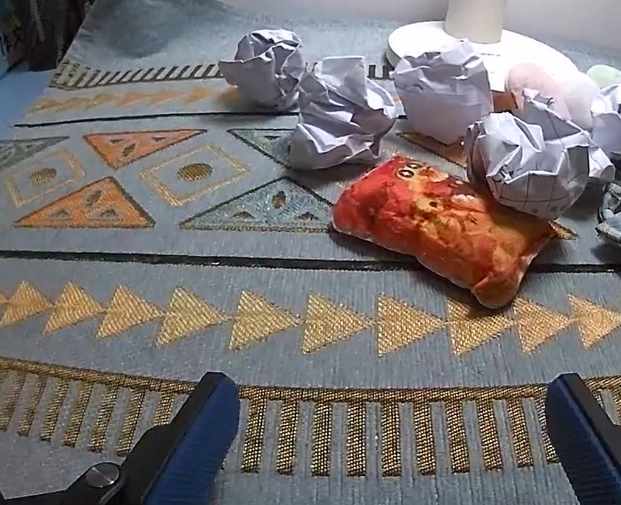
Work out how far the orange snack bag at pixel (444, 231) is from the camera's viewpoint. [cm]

Approximately 17.5 centimetres.

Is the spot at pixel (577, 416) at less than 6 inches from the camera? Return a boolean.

True

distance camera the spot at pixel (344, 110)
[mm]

Approximately 223 millimetres.

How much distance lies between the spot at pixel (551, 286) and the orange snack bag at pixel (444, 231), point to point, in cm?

Approximately 5.3 centimetres.

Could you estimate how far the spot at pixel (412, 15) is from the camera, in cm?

Approximately 40.5 centimetres.

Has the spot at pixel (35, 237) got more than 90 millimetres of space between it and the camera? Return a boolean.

True

